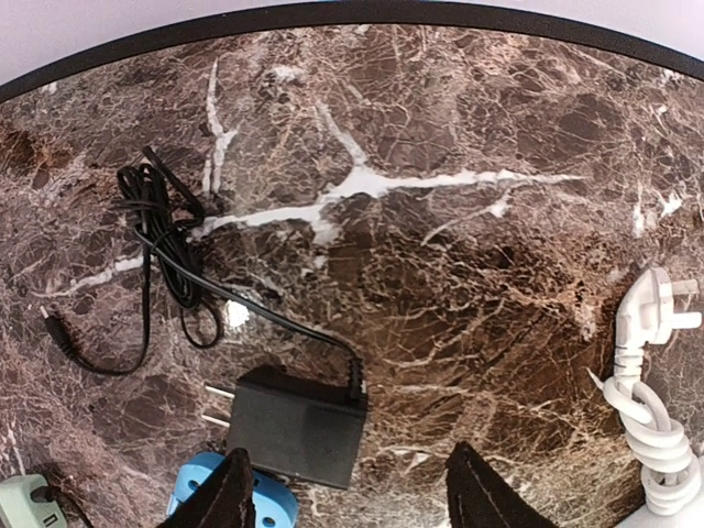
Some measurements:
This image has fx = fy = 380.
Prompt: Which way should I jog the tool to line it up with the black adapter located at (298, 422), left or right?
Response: left

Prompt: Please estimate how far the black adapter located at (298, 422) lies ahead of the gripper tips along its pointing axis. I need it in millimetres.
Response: 29 millimeters

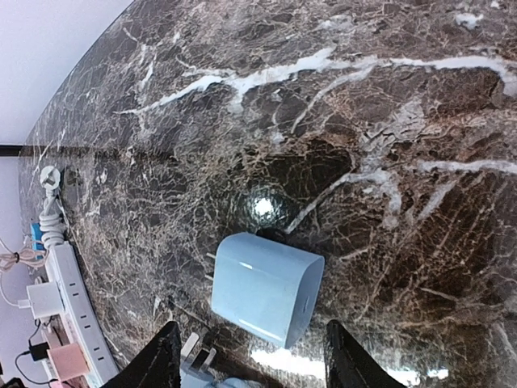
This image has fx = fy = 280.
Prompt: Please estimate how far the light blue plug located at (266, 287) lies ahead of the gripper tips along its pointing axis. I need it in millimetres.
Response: 18 millimeters

